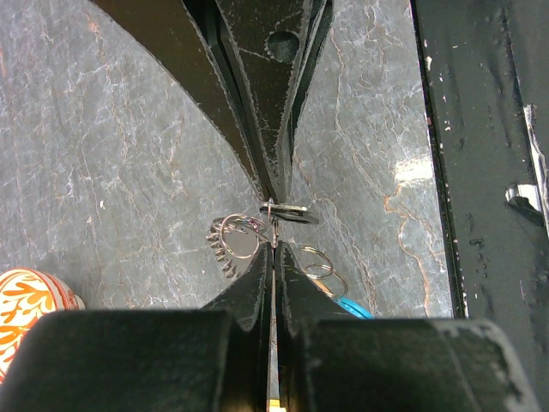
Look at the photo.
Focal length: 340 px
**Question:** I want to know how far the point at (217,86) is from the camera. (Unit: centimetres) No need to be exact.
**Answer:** 9 cm.

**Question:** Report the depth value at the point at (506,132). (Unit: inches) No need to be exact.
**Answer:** 10 in.

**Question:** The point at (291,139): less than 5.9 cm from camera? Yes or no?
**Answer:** No.

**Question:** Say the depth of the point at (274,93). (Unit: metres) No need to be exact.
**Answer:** 0.09 m.

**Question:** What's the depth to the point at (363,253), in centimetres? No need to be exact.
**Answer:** 28 cm.

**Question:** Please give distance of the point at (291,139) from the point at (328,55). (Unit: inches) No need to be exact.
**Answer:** 9 in.

